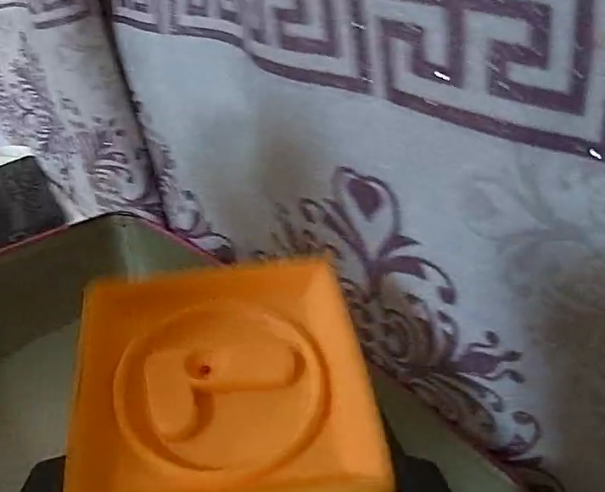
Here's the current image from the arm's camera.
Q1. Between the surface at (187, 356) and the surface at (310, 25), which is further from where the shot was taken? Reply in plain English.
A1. The surface at (310, 25) is deeper.

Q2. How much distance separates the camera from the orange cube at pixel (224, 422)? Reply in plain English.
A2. It's 8 cm away.

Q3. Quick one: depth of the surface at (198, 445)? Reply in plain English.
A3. 8 cm or so.

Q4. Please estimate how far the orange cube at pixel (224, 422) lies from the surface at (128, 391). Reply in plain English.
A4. roughly 2 cm

